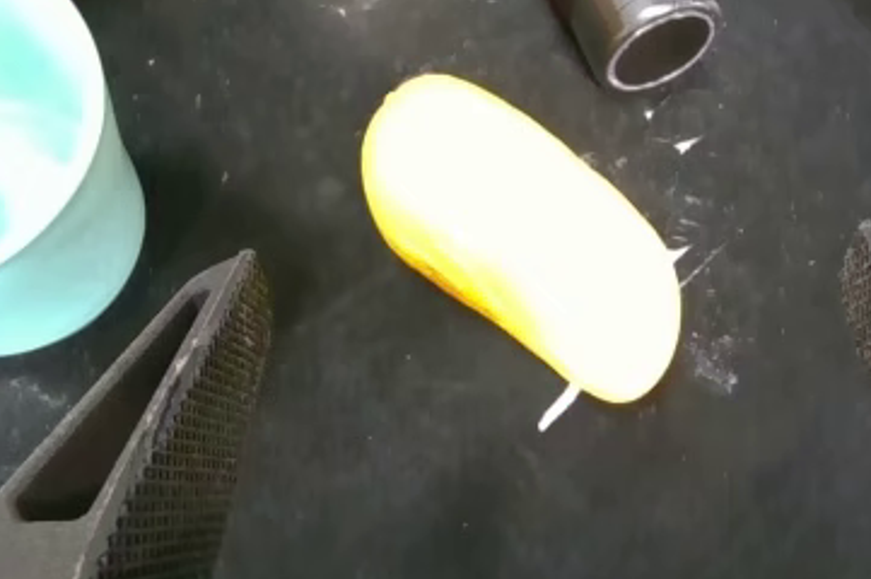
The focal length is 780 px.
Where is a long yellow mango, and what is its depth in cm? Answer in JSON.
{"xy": [519, 237], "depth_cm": 22.6}
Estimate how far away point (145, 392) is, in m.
0.09
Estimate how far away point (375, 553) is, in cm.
23.6
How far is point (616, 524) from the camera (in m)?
0.26
